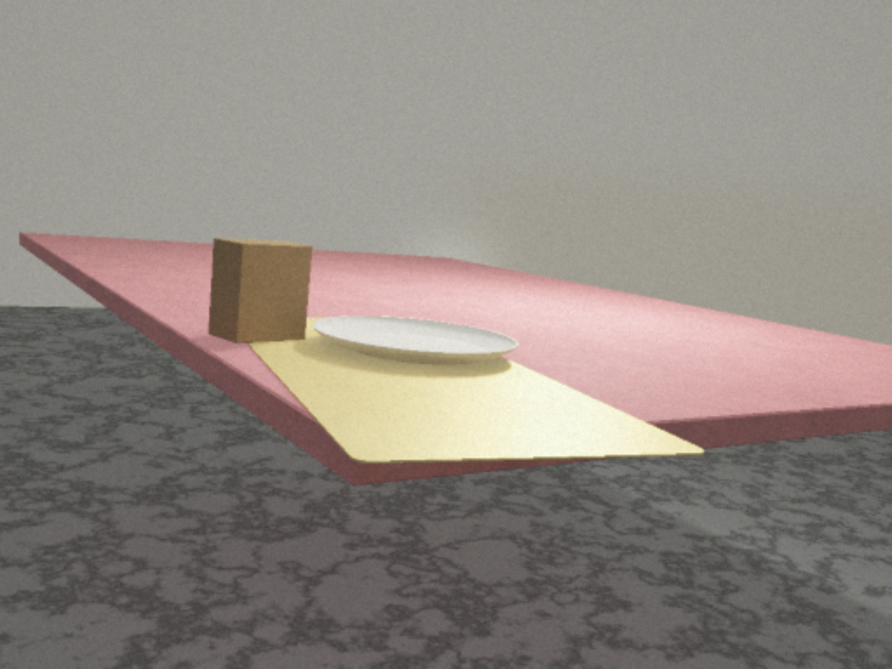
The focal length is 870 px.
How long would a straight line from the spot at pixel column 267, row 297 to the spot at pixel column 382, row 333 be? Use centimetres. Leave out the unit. 15.0
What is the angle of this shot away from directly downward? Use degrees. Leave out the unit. 81
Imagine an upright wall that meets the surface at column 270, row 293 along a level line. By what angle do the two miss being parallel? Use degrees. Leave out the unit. 0
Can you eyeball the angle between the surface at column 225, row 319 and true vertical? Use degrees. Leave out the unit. 0
